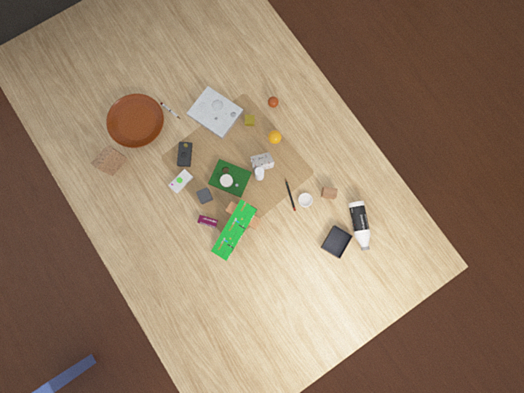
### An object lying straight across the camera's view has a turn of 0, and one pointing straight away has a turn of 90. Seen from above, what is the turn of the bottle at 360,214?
81 deg

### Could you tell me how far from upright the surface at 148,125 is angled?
90 deg

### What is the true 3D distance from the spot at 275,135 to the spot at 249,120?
122 mm

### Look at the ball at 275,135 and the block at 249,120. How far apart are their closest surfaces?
69 mm

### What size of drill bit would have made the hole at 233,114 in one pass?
23 mm

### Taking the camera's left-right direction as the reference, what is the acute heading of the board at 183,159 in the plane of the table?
87 deg

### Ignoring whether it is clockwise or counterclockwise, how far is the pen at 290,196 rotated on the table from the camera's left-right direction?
74 deg

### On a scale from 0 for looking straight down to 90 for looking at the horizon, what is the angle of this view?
9 deg

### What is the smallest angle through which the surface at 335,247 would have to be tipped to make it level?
0 deg

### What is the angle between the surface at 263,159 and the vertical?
39 deg

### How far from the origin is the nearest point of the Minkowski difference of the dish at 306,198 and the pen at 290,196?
17 mm

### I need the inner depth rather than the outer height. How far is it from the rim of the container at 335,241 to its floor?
32 mm

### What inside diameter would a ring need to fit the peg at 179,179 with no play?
22 mm

